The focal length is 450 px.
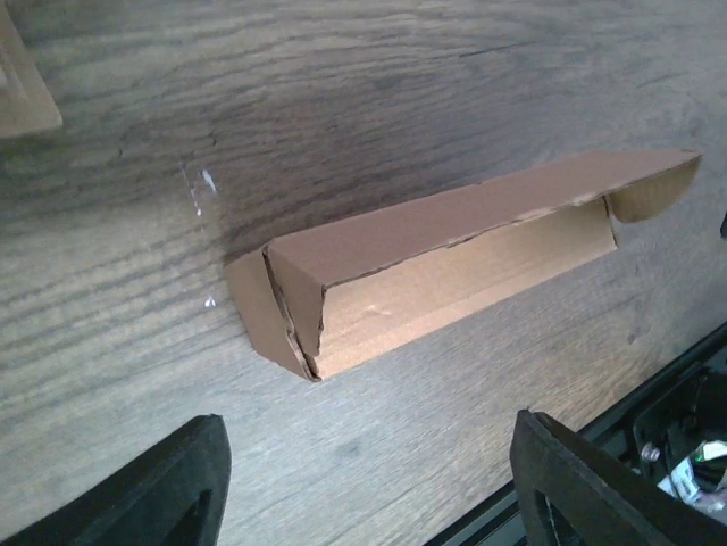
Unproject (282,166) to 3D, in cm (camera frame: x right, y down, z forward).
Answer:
(-4.8, -6.2, 24.9)

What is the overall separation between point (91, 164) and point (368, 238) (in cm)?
15.1

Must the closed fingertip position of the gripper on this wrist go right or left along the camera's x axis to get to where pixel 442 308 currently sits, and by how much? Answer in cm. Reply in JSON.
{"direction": "right", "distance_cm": 3.0}

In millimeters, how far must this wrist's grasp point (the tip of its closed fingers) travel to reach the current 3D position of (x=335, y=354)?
68

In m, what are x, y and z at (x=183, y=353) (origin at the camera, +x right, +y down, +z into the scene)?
(-0.095, 0.039, 0.227)

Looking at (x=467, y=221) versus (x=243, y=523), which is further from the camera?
(x=243, y=523)

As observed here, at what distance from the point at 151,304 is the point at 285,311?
10.2 centimetres

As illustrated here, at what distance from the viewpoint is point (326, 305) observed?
158 millimetres

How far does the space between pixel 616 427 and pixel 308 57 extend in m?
0.375

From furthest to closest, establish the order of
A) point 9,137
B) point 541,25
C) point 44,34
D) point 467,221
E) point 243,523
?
1. point 541,25
2. point 243,523
3. point 44,34
4. point 9,137
5. point 467,221

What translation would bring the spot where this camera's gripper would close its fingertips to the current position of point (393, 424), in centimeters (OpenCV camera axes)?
(1.6, 5.9, 18.8)

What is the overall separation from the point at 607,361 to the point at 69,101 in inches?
16.11

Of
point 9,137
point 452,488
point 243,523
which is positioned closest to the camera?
point 9,137

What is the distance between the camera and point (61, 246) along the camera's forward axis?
0.669 feet

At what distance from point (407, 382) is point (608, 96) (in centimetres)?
29.3

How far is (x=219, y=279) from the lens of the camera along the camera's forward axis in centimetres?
23.5

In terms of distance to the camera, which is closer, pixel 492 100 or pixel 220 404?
pixel 220 404

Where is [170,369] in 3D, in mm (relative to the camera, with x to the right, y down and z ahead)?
(-100, 47, 225)

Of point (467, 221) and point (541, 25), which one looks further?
point (541, 25)

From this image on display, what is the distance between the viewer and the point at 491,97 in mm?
314

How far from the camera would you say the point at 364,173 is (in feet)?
0.890

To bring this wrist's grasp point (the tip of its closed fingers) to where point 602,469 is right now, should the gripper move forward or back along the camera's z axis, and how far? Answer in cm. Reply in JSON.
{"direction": "back", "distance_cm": 3.0}

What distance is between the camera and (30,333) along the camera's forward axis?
0.199m

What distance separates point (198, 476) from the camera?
7.9 cm

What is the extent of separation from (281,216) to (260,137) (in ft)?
0.146

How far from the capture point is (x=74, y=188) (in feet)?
0.675

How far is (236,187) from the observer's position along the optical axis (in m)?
0.239
